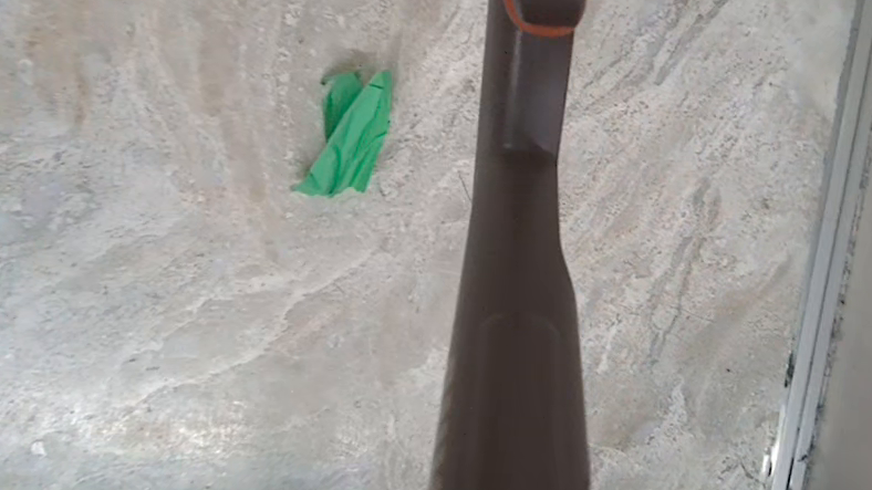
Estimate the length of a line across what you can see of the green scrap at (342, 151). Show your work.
Actual span ≈ 5.1 cm
Edge pixels: (331, 195), (362, 83)
Span in the image = √((362 − 331)² + (195 − 83)²) = 116 px
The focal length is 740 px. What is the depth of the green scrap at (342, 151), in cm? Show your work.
Depth = focal length × actual span ÷ span in the image = 740 × 5.1 ÷ 116 = 32.5 cm
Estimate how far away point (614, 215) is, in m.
0.399
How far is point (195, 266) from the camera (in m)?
0.346
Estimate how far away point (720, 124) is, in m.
0.411
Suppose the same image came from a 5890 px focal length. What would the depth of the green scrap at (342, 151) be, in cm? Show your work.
Depth = focal length × actual span ÷ span in the image = 5890 × 5.1 ÷ 116 = 259.0 cm
